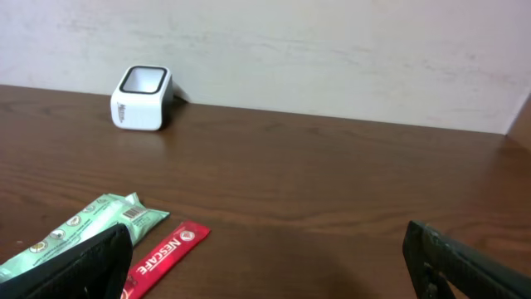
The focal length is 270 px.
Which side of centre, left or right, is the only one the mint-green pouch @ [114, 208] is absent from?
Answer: right
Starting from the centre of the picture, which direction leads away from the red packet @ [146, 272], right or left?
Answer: right
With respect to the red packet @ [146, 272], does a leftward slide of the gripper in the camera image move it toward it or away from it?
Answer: toward it
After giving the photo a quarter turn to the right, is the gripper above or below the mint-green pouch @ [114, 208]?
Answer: below
